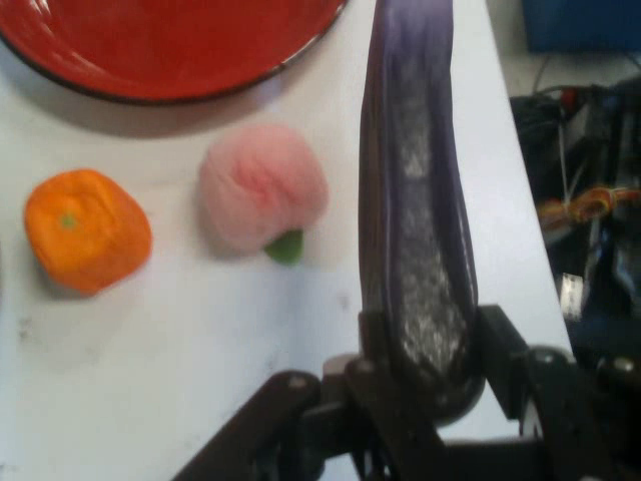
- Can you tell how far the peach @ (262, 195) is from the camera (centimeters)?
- Approximately 30.6 centimeters.
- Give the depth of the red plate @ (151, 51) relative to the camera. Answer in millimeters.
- It's 384 millimeters away.
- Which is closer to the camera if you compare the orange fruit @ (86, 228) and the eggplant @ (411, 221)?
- That's the eggplant.
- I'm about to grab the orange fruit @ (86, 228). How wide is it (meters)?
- Looks like 0.063 meters.
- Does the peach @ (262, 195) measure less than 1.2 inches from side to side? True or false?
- False.
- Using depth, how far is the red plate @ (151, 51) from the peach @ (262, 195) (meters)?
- Estimated: 0.146 meters.
